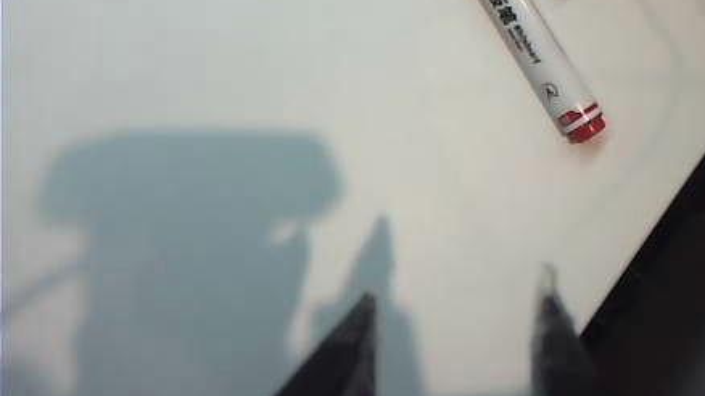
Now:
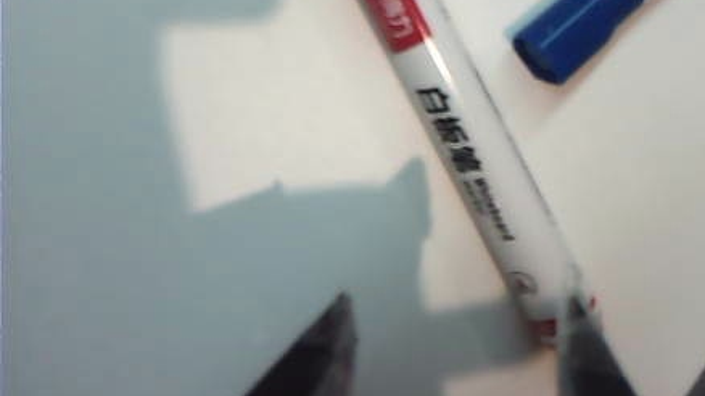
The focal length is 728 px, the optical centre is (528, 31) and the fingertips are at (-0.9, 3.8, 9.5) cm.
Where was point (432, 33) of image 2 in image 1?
out of view
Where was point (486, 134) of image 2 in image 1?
[518, 1]
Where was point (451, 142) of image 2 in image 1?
[498, 5]
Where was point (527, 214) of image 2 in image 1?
[548, 48]
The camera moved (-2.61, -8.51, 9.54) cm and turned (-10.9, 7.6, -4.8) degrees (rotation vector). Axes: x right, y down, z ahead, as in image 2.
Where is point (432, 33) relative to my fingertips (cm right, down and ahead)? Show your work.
Same point in image 1: out of view, so can't triangulate
Depth: about 15.6 cm
Right of the camera = (x - centre x) * depth / focal length = (432 - 528) * 15.6 / 728 = -2.1 cm
Down from the camera = (y - centre y) * depth / focal length = (33 - 31) * 15.6 / 728 = 0.0 cm
From the fingertips = (right, down, depth) - fingertips = (-2.1, 0.0, 15.6) - (-0.9, 3.8, 9.5) = (-1.2, -3.8, 6.1) cm
Between the fingers? no
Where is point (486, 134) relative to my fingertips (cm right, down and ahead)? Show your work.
Same point in image 1: (518, 1)
Lens distortion: small
Without the rotation = (518, 1) rotated by (10.9, -7.6, 4.8) degrees = (428, -147)
Disparity in y = -147 - 134 = -281 px
Pixels from centre = -147 - 31 = -178 px
Depth = (focal length * move down - pixels from centre * move ahead) / disparity = (728 * (-8.51) - (-178) * 9.54) / (-281) = (-6195.28 - (-1698.12)) / (-281) = -4497.16 / (-281) = 16.0 cm
Right of the camera = (x - centre x) * depth / focal length = (486 - 528) * 16.0 / 728 = -0.9 cm
Down from the camera = (y - centre y) * depth / focal length = (134 - 31) * 16.0 / 728 = 2.3 cm
From the fingertips = (right, down, depth) - fingertips = (-0.9, 2.3, 16.0) - (-0.9, 3.8, 9.5) = (0.0, -1.5, 6.5) cm
Between the fingers? no
